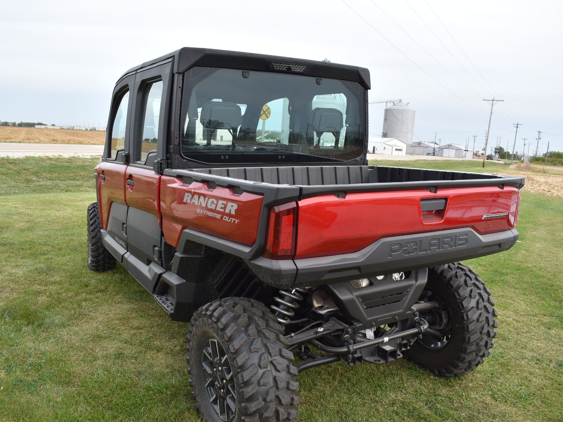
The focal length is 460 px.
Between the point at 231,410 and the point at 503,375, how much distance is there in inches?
85.6

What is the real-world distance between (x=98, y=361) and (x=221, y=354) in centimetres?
136

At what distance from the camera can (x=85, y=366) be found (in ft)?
11.1

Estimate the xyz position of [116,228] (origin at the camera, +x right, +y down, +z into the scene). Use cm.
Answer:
(-158, 17, 439)

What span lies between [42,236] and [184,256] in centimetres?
525

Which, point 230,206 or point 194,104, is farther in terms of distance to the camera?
point 194,104

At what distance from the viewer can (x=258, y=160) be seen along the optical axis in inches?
141

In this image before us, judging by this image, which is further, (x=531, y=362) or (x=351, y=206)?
(x=531, y=362)

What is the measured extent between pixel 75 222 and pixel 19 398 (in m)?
5.93

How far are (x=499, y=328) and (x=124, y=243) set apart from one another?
11.8ft

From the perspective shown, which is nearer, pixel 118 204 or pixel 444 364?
pixel 444 364

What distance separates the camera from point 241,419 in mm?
2340

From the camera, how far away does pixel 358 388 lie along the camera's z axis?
3.22 meters

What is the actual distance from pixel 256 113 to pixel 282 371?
1960mm

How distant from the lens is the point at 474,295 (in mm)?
3219

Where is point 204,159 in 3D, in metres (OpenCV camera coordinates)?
(-0.56, -0.38, 3.32)

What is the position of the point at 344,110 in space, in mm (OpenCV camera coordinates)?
(534, -863, 3905)

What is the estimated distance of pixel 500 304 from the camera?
501cm

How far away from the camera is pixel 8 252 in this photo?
622 cm

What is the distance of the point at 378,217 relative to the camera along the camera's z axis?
7.76 ft

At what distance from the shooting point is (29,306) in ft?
14.4

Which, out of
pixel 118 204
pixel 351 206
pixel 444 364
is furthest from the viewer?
pixel 118 204

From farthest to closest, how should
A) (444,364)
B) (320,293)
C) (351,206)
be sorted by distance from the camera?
(444,364)
(320,293)
(351,206)
